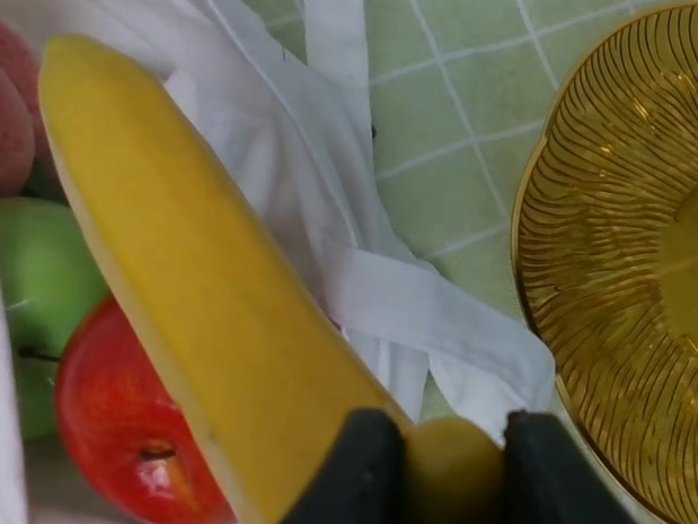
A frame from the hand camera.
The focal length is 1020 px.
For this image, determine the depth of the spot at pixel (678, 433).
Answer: 41cm
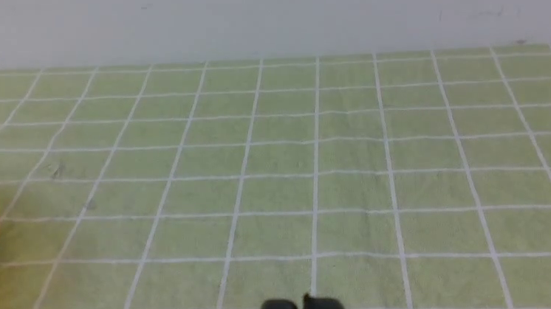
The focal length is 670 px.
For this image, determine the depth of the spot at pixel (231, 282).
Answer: 38cm
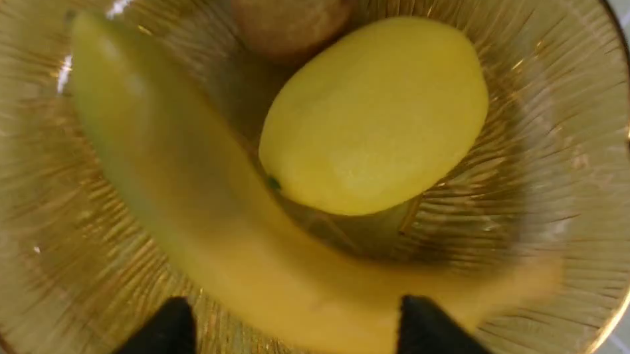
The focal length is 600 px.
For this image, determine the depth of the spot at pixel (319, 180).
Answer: 20cm
